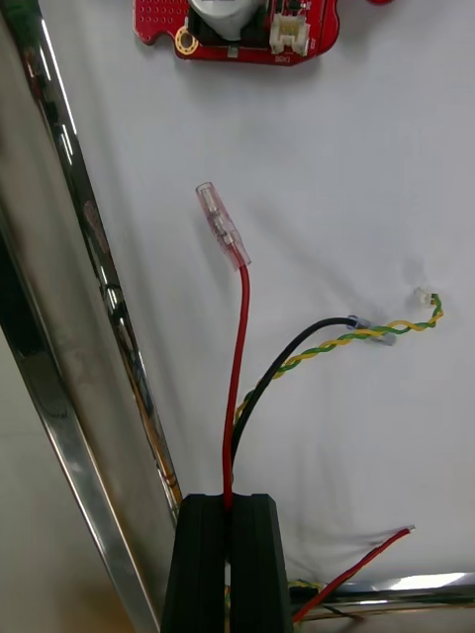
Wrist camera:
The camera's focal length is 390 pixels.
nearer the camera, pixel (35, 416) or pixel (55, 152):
pixel (55, 152)
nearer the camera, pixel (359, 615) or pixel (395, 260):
pixel (395, 260)
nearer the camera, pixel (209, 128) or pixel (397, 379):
pixel (209, 128)
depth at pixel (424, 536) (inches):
6
